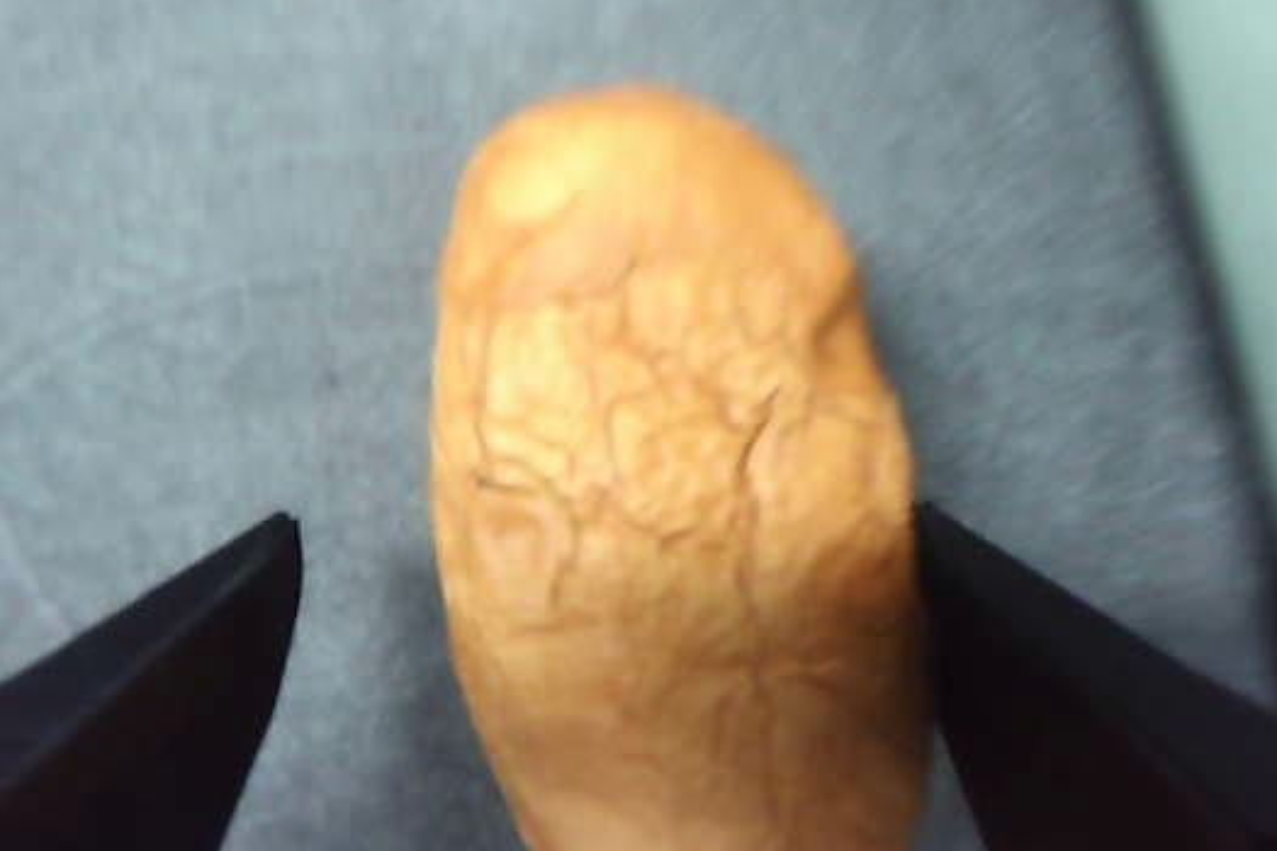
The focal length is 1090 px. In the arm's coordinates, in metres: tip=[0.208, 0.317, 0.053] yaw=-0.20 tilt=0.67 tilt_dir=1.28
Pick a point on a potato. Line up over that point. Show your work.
Potato: pixel (657, 485)
Going straight down, the gripper lands at: (612, 546)
Gap right in the picture ≈ 0.001 m
Gap up in the picture ≈ 0.004 m
Picture right, in the arm's axes = (cos(yaw), sin(yaw)) = (cos(-0.20), sin(-0.20)) = (0.980, -0.199)
Picture up, in the arm's axes = (-sin(yaw), cos(yaw)) = (0.199, 0.980)
Move = gap right × picture right + gap up × picture up = 0.001 × (0.980, -0.199) + 0.004 × (0.199, 0.980) = (0.002, 0.004) m
New position = tip + move = (0.208, 0.317) + (0.002, 0.004) = (0.210, 0.321) m
Distance to move = √(0.002² + 0.004²) = 0.004 m
Lined up before moving (within 0.02 m)? 0.004 < 0.02, so yes
